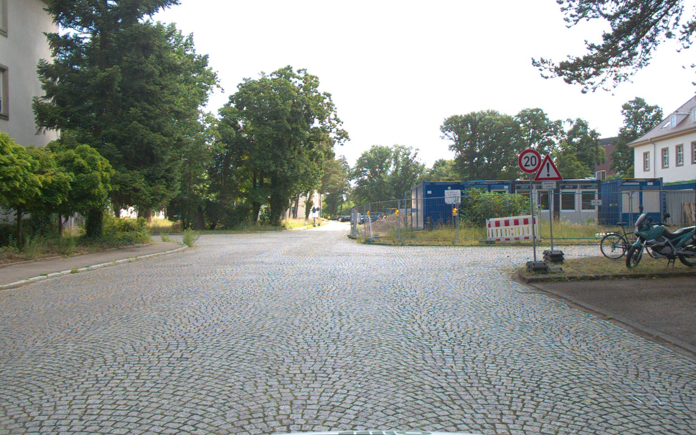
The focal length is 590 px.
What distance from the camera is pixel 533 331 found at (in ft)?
25.1

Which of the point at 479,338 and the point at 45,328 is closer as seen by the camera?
the point at 479,338

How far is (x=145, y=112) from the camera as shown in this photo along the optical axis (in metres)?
26.2

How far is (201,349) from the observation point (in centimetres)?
659

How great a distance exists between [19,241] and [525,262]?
57.1 ft

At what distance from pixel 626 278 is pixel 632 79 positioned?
7241mm

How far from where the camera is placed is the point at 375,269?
53.6 feet

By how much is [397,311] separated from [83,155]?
58.5ft

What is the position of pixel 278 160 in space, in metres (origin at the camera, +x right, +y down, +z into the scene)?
(-7.83, -5.34, 60.60)

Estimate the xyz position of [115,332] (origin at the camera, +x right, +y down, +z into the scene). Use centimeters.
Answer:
(-308, 146, 757)

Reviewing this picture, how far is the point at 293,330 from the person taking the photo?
25.3 feet

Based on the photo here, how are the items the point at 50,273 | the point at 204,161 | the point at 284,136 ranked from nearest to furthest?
the point at 50,273
the point at 204,161
the point at 284,136

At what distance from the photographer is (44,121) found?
2473 centimetres

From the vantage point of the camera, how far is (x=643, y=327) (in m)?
8.28

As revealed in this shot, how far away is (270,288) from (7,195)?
11.6m

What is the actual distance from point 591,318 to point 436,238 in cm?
1944

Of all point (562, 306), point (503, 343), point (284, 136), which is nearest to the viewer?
point (503, 343)

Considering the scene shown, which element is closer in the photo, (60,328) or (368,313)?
(60,328)

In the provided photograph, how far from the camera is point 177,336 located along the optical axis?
720cm

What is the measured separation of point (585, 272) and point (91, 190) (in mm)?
17858

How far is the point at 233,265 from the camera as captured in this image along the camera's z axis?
1808cm

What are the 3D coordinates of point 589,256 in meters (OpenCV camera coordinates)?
(7.11, 1.23, 17.66)

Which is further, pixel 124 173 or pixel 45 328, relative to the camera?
pixel 124 173
